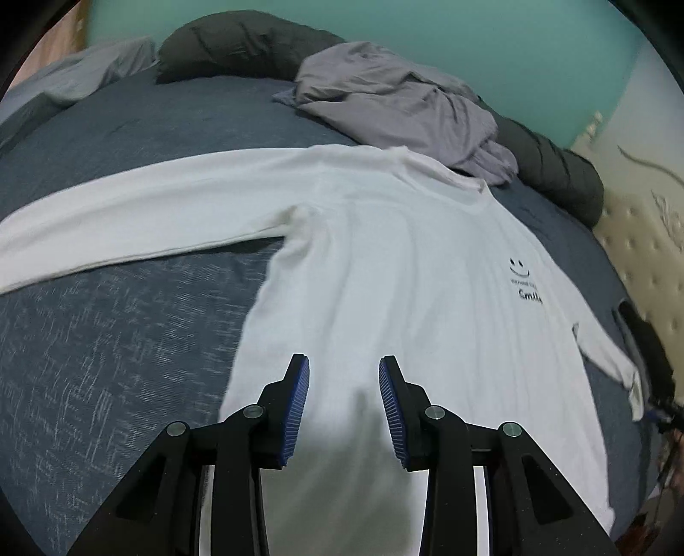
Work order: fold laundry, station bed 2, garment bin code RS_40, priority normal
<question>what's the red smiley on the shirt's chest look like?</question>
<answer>The smiley on the chest is black, not red, with two eyes and a curved smile.</answer>
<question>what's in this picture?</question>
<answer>A white long-sleeved top is spread out on a dark grey bed with grey fabric bundled behind it and an open black gripper in the foreground.</answer>
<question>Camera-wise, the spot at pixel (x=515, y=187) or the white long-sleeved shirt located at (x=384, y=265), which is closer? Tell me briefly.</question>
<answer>The white long-sleeved shirt located at (x=384, y=265), I think.</answer>
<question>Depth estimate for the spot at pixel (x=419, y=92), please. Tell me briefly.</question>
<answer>It's roughly 42.9 cm from the lens.</answer>
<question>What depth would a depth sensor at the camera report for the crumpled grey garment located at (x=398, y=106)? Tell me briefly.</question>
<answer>Around 40.3 cm.</answer>
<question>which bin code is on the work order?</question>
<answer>RS_40</answer>
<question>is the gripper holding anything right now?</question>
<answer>No, the jaws are open with nothing between them.</answer>
